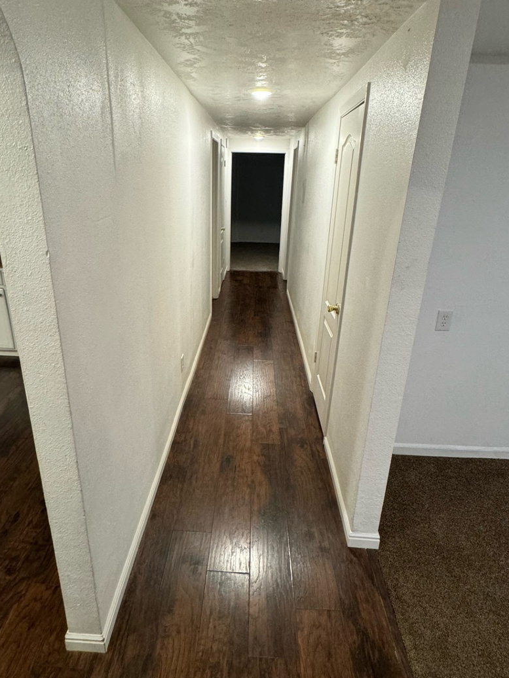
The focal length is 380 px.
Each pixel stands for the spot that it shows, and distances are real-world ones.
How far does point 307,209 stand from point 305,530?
122 inches

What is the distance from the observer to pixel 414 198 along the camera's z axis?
132 cm

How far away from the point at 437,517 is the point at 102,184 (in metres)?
2.20

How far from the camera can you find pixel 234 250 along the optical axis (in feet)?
29.7

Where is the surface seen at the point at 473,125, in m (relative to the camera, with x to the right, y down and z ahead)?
(1.05, -1.03, 1.87)

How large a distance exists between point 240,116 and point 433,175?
9.73ft

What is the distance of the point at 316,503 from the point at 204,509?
1.95ft

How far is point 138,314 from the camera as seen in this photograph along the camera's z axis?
1.62 meters

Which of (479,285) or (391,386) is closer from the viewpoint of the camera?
(391,386)

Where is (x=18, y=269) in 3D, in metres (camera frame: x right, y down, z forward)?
(-0.58, -0.17, 0.90)

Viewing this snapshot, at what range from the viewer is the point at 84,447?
114 cm

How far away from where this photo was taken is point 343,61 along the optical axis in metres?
1.82

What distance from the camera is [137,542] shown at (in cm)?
177

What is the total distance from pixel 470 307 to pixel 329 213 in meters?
1.17

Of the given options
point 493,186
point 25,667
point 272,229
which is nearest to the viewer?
point 25,667

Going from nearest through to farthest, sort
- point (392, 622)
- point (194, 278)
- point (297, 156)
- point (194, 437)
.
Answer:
point (392, 622)
point (194, 437)
point (194, 278)
point (297, 156)

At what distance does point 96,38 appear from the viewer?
3.52 feet

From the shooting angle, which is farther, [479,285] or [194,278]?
[194,278]

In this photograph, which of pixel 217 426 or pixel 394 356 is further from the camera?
pixel 217 426

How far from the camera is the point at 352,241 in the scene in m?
2.02

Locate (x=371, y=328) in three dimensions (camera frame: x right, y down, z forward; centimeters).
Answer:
(49, -5, 165)

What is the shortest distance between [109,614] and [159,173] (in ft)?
6.30

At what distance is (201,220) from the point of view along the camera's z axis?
11.3 ft
